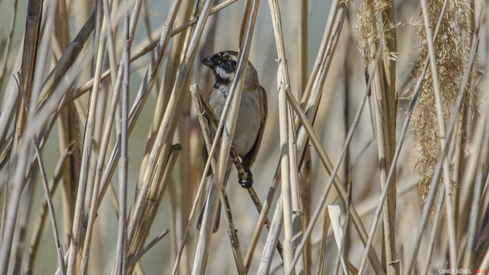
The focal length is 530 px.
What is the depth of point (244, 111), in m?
0.41
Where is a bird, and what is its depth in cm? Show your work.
Pixel: (245, 114)
Edge pixels: (214, 232), (236, 52)
Apparent size = sqrt((236 - 214)^2 + (232 - 52)^2) = 181 px
True size: about 14.2 cm
Depth = focal length * true size / apparent size = 530 * 14.2 / 181 = 41.6 cm
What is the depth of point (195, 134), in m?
0.36
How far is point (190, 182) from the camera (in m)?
0.34
